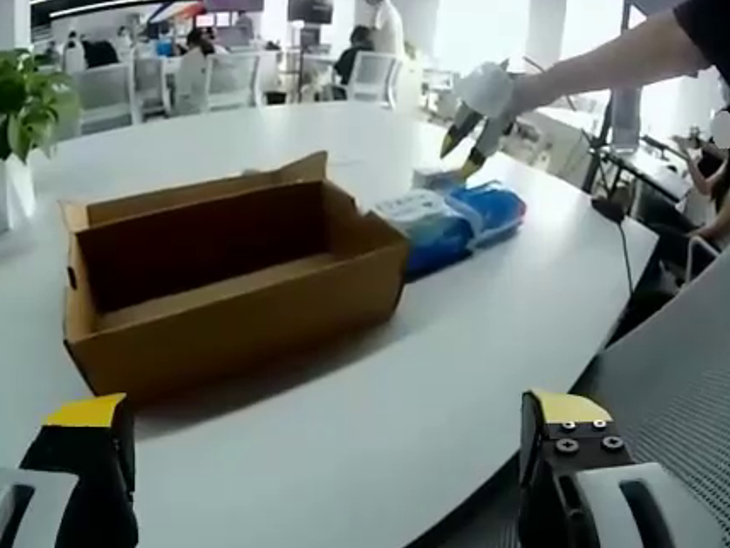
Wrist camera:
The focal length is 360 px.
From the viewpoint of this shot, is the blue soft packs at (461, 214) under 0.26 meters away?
No.
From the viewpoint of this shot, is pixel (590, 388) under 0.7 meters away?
Yes.
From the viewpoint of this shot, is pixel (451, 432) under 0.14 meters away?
No.
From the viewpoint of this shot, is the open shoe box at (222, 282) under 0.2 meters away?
No.
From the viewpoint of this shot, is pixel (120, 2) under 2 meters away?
No.
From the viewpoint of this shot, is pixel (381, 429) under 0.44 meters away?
Yes.
